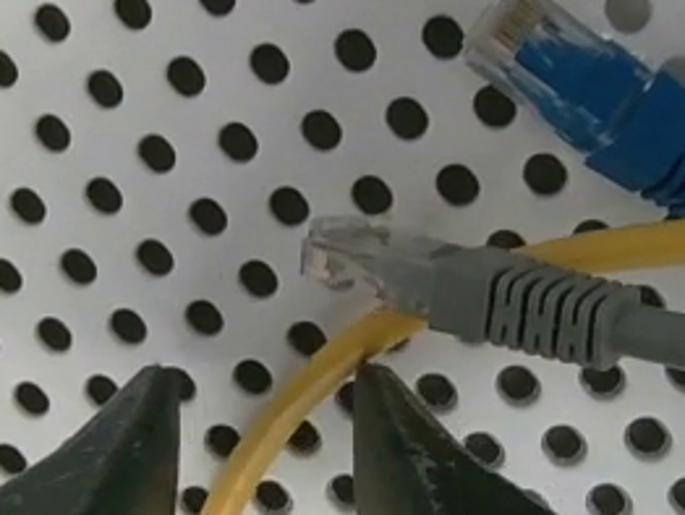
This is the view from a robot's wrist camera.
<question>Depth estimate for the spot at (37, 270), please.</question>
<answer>15.7 centimeters</answer>
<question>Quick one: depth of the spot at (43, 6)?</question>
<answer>14.5 centimeters</answer>
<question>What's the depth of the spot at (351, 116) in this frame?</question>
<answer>14.5 centimeters</answer>
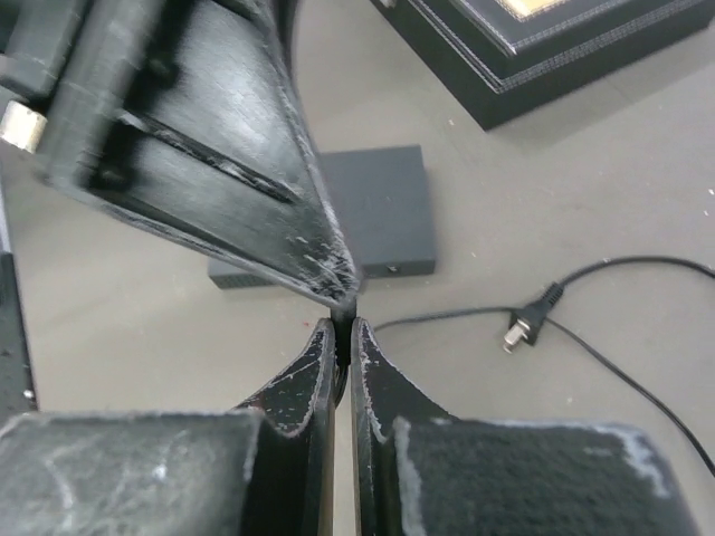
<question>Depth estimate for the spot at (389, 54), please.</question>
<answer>41.6 centimeters</answer>
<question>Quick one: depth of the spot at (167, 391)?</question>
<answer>29.5 centimeters</answer>
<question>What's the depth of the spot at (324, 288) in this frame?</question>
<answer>12.8 centimeters</answer>
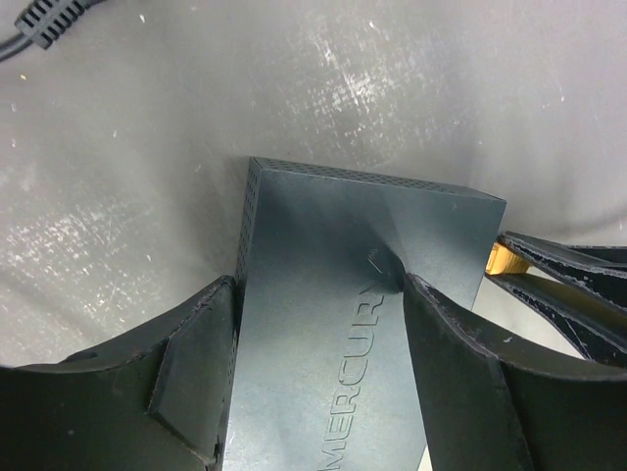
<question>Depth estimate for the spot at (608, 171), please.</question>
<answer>19.6 centimeters</answer>
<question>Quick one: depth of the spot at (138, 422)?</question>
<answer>6.8 centimeters</answer>
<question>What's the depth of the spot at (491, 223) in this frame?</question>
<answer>15.5 centimeters</answer>
